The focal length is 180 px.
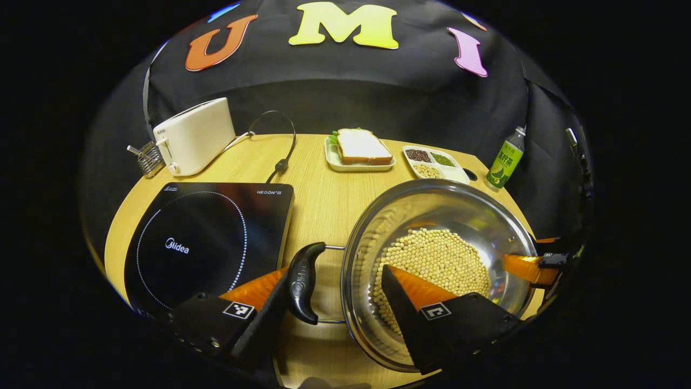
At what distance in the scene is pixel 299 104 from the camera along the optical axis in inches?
17.52

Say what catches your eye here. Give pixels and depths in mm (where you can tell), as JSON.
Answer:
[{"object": "black induction cooktop", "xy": [208, 243], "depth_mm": 133}, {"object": "sandwich plate", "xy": [359, 156], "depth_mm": 311}, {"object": "white toaster", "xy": [191, 135]}]

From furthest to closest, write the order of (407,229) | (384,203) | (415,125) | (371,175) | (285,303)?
(415,125)
(371,175)
(407,229)
(384,203)
(285,303)

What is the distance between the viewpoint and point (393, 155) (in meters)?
0.388

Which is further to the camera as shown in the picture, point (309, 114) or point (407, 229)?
point (309, 114)

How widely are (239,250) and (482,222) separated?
30.8 cm

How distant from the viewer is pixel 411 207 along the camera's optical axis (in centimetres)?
19.7

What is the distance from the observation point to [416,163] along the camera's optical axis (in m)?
0.339

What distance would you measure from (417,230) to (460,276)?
94 millimetres

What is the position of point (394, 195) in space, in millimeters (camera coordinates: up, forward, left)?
(3, 175, -52)

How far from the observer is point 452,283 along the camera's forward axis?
0.155 metres

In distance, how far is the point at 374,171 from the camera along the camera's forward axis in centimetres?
33.2

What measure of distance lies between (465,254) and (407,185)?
141 mm

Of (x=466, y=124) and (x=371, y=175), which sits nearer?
(x=371, y=175)

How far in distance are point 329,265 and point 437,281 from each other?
0.130m

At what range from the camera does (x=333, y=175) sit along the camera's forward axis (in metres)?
0.313

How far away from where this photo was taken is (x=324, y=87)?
415 millimetres

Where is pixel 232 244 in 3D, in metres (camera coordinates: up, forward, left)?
(-0.053, 0.140, 0.111)
